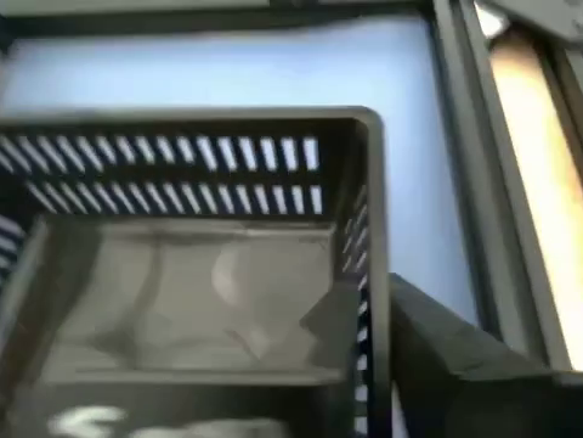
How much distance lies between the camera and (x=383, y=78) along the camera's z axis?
203 mm

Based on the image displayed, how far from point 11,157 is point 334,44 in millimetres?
160

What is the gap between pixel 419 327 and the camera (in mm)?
74

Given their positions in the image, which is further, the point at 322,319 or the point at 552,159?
the point at 552,159

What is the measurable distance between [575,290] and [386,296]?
0.332ft

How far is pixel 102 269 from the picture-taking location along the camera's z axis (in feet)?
0.59

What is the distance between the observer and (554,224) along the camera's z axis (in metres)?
0.15

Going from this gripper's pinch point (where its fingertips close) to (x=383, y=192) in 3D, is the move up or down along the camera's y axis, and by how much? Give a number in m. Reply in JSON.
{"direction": "up", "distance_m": 0.026}

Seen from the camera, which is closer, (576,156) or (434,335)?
(434,335)

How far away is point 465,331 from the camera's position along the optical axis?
68mm

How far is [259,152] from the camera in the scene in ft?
0.46

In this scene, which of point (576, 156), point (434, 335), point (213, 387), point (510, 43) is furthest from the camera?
point (510, 43)

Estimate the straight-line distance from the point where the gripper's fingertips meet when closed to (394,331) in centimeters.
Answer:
1.9

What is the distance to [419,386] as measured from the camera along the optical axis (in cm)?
7.5

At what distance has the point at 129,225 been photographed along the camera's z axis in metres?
0.18

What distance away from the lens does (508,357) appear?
58 mm

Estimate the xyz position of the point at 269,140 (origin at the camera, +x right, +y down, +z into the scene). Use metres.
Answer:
(-0.007, -0.027, 0.137)

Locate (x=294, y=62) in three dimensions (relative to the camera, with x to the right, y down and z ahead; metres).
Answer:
(0.002, -0.084, 0.213)

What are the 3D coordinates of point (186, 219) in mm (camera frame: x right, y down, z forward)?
(-47, 0, 182)

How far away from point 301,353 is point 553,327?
4.16 inches

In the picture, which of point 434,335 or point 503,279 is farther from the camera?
point 503,279

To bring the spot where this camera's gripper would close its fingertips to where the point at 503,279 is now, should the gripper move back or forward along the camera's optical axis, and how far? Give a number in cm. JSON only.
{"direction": "forward", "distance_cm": 2.6}

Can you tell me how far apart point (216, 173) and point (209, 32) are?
12.0 cm

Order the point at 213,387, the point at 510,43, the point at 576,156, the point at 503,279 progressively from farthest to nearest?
the point at 510,43 > the point at 576,156 > the point at 503,279 > the point at 213,387

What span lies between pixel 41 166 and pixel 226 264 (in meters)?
0.08

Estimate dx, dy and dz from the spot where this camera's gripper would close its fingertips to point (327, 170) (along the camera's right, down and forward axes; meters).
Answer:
(-0.008, -0.037, 0.036)
